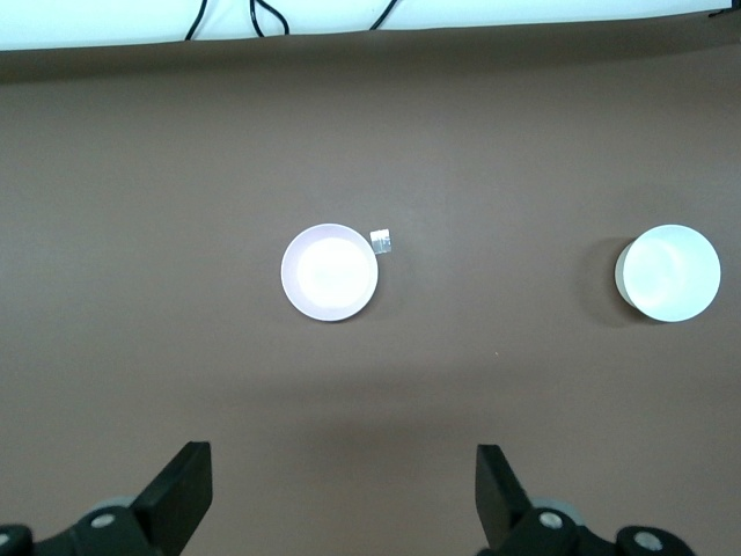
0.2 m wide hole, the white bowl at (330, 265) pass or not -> Yes.
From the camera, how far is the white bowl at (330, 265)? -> Close to 59.3 cm.
